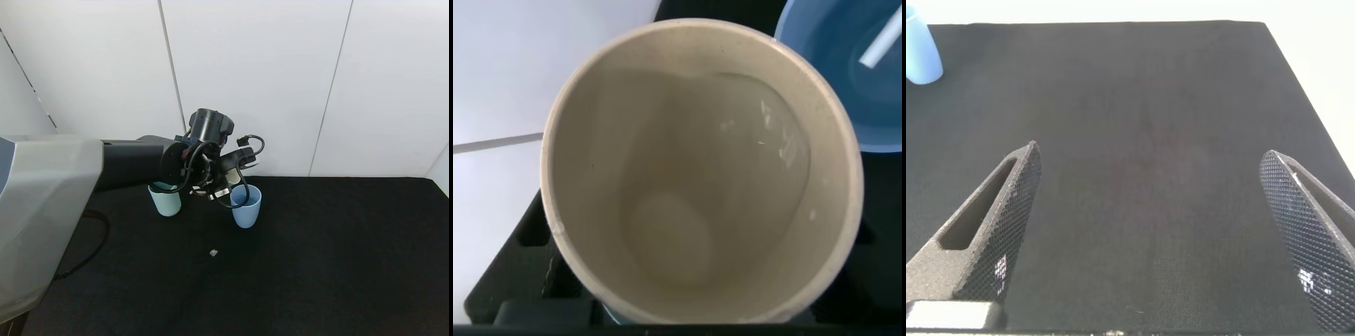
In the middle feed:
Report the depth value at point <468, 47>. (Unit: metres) Its depth is about 0.218 metres.
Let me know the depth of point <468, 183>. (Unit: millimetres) About 266 millimetres.
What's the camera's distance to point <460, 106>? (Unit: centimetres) It's 23.6 centimetres away.
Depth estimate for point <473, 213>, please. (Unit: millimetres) The depth is 291 millimetres.
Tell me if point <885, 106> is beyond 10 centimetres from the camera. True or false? true
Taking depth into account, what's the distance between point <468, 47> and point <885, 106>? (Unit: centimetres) Somewhere around 29.2 centimetres.
